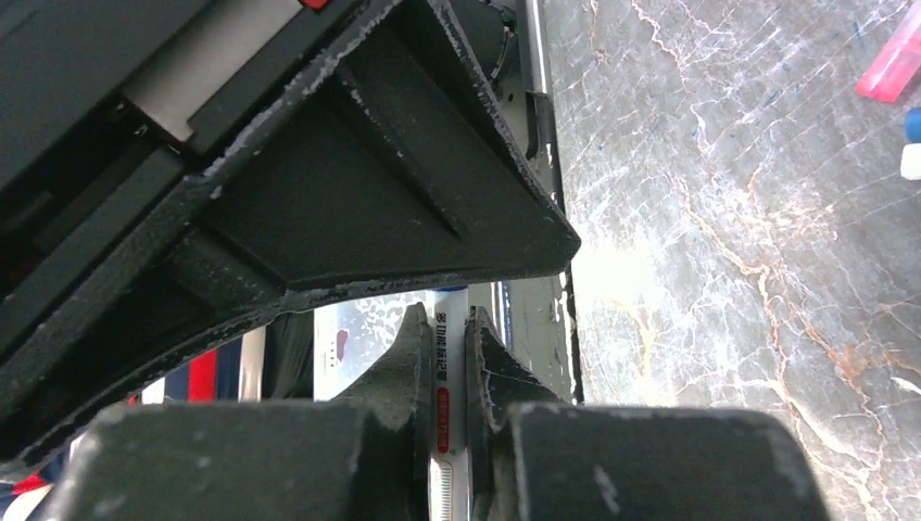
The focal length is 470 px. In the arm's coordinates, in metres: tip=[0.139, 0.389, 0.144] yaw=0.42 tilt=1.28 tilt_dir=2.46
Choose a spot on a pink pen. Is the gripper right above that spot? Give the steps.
Pink pen: pixel (887, 76)
Spot straight below the gripper: (694, 319)
Offset right in the picture ≈ 0.081 m
Offset up in the picture ≈ 0.082 m
Picture right, in the arm's axes = (cos(yaw), sin(yaw)) = (cos(0.42), sin(0.42)) = (0.913, 0.408)
Picture up, in the arm's axes = (-sin(yaw), cos(yaw)) = (-0.408, 0.913)
Move = offset right × picture right + offset up × picture up = 0.081 × (0.913, 0.408) + 0.082 × (-0.408, 0.913) = (0.040, 0.108) m
Goal = tip + move = (0.139, 0.389) + (0.040, 0.108) = (0.179, 0.497) m
Length of the move = √(0.040² + 0.108²) = 0.115 m
Lined up (within 0.02 m)? 0.115 ≥ 0.02, so no
